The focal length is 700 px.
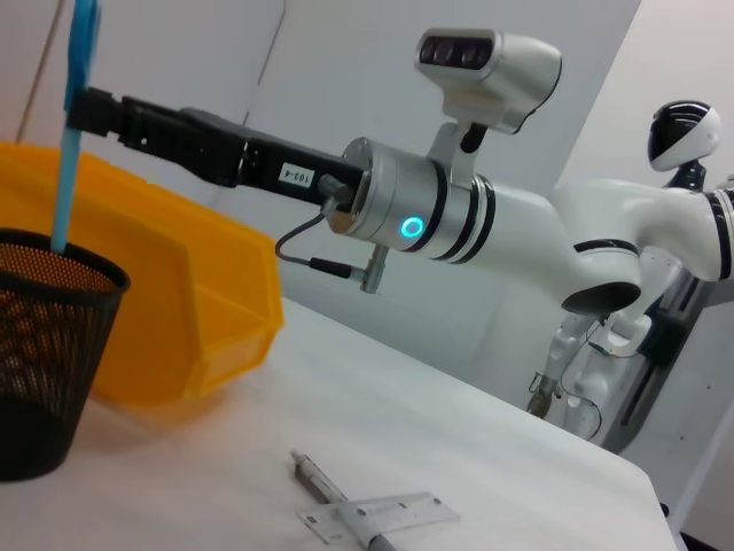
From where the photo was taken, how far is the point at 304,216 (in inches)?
36.49

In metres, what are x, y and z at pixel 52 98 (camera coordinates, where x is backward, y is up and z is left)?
(-0.553, 0.141, 0.240)

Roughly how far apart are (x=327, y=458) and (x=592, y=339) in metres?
1.494

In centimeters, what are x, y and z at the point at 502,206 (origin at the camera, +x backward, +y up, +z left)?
(-44.0, 4.6, -9.1)

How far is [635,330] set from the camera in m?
1.796

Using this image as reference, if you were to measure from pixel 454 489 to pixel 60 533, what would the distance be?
303mm

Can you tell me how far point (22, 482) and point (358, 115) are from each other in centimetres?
64.9

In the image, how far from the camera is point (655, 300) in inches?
71.44

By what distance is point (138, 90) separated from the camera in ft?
2.170

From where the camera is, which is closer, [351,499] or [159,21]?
[351,499]

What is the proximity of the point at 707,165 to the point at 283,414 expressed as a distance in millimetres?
2417

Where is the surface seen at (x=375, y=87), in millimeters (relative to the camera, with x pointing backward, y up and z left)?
(-886, 241, -21)

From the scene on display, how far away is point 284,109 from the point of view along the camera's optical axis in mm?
912

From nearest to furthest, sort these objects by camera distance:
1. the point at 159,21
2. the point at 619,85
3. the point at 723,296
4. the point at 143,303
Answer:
the point at 143,303 < the point at 159,21 < the point at 723,296 < the point at 619,85

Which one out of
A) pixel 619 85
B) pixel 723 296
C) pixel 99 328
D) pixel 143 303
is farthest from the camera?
pixel 619 85

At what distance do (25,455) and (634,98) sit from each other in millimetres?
2585

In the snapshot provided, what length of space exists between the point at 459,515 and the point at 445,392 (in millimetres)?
276

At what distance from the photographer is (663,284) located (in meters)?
1.787

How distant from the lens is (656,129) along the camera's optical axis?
1.997 meters

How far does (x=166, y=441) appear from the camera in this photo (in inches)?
17.33

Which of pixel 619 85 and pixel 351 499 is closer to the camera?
pixel 351 499

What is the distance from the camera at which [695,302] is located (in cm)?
190.1

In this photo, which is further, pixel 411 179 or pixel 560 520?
pixel 560 520
